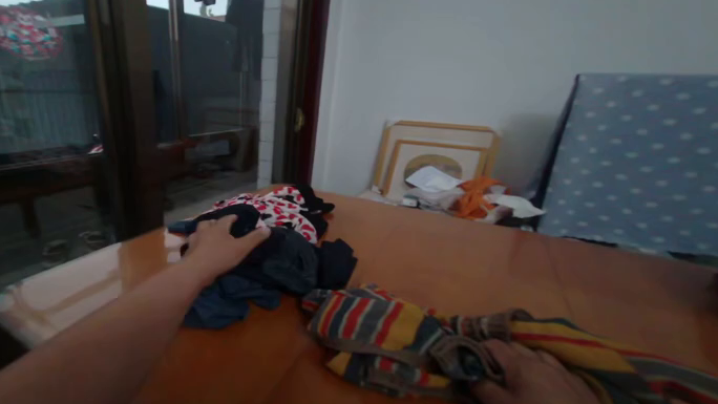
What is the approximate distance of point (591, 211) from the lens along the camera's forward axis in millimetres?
1390

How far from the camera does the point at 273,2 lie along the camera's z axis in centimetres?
126.2

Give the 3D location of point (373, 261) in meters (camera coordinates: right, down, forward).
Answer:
(0.021, 0.141, 0.662)

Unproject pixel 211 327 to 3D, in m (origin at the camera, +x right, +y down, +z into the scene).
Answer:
(-0.192, 0.215, 0.439)

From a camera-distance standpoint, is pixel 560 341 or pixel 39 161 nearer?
pixel 560 341

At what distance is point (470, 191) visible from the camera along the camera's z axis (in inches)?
58.05

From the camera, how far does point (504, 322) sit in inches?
18.41

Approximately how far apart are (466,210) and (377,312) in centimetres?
105.0

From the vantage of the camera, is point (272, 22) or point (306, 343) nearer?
point (306, 343)

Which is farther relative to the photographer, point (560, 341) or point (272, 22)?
point (272, 22)

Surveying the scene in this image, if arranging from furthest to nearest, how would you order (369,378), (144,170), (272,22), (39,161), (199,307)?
(272,22), (39,161), (144,170), (199,307), (369,378)

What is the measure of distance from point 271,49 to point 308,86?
0.30m

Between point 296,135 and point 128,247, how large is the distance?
102.8 cm

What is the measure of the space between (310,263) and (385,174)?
1.25 meters

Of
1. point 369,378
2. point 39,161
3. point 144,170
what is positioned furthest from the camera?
point 39,161

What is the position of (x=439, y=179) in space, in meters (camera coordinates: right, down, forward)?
(0.352, -0.141, 1.624)

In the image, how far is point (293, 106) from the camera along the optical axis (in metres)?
1.42

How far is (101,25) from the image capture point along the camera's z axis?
1.908 feet

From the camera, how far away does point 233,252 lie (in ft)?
1.39

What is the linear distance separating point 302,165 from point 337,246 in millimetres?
998

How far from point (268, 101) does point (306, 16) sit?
0.50m

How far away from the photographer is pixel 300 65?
132.3 centimetres

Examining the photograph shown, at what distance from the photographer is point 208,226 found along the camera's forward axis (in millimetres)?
459
